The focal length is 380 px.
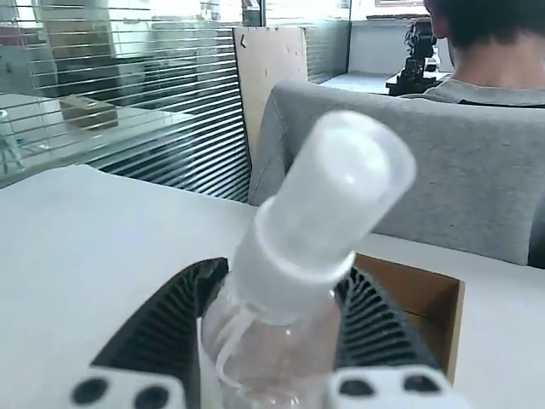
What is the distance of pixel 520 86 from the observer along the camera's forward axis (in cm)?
46.7

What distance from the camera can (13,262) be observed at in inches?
18.39

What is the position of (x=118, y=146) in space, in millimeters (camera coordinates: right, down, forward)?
(-448, -162, 1066)

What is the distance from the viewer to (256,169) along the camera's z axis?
59.7cm

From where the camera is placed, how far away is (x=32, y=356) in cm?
33.5

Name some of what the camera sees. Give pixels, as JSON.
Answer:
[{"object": "clear plastic spray bottle", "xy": [294, 265]}]

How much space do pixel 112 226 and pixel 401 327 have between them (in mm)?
535

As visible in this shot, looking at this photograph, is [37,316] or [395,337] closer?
[395,337]

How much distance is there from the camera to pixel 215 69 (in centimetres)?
138.4

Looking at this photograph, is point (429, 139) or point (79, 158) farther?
point (79, 158)

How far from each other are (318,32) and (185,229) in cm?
169.6

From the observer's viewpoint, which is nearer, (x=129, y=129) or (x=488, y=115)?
(x=488, y=115)

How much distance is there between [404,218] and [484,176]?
10.8 centimetres

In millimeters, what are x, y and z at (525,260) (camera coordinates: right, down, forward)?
(284, 64, 447)

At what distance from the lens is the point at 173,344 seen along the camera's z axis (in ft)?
0.296

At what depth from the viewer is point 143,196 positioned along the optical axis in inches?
25.55

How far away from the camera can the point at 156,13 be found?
1162 millimetres

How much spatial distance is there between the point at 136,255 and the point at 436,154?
38.0 cm
